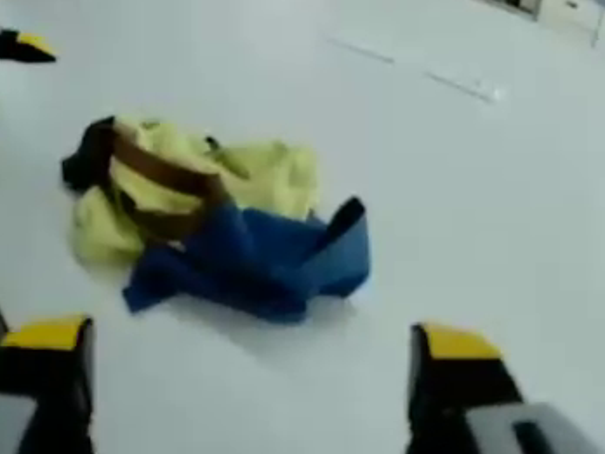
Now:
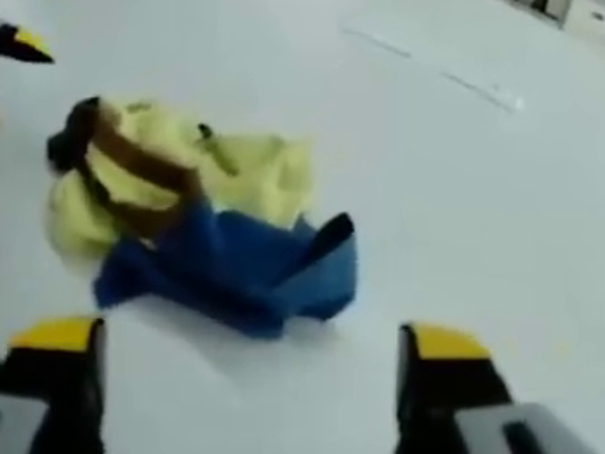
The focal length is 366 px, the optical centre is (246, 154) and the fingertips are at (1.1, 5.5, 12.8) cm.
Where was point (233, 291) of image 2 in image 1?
[262, 277]
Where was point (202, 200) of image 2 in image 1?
[226, 201]
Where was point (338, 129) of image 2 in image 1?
[333, 132]
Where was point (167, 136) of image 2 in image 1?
[180, 149]
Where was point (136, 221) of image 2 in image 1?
[160, 228]
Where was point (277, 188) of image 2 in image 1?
[287, 186]
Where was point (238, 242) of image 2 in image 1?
[262, 234]
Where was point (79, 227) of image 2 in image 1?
[105, 239]
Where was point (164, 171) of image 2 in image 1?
[186, 178]
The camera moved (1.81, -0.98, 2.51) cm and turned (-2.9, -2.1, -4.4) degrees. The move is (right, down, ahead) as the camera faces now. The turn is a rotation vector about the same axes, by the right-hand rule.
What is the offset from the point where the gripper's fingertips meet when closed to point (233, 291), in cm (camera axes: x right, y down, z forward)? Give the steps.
Match in image 1: (262, 277)
Lens distortion: small
With the camera's turn undone = (262, 277) rotated by (2.9, 2.1, 4.4) degrees = (266, 258)
Disparity in x = 266 - 233 = 33 px
Pixels from centre = 266 - 246 = 20 px
Depth = (focal length · move right - pixels from centre · move ahead) / disparity = (366 · 1.81 - 20 · 2.51) / 33 = (662.46 - 50.2) / 33 = 612.26 / 33 = 18.6 cm
Right of the camera ≈ -0.7 cm
Down from the camera ≈ 7.3 cm
Offset = (right, down, depth) - fingertips = (-0.7, 7.3, 18.6) - (1.1, 5.5, 12.8) = (-1.8, 1.8, 5.8) cm
Would the fingertips close on that exact spot? no
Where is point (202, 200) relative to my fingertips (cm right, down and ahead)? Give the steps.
Match in image 1: (226, 201)
Lens distortion: small
With the camera's turn undone = (226, 201) rotated by (2.9, 2.1, 4.4) degrees = (237, 181)
Disparity in x = 237 - 202 = 35 px
Pixels from centre = 237 - 246 = -9 px
Depth = (focal length · move right - pixels from centre · move ahead) / disparity = (366 · 1.81 - (-9) · 2.51) / 35 = (662.46 - (-22.59)) / 35 = 685.05 / 35 = 19.6 cm
Right of the camera = (x - centre x) · depth / focal length = (202 - 246) · 19.6 / 366 = -2.4 cm
Down from the camera = (y - centre y) · depth / focal length = (200 - 154) · 19.6 / 366 = 2.5 cm
Offset = (right, down, depth) - fingertips = (-2.4, 2.5, 19.6) - (1.1, 5.5, 12.8) = (-3.5, -3.0, 6.8) cm
Would the fingertips close on that exact spot? no
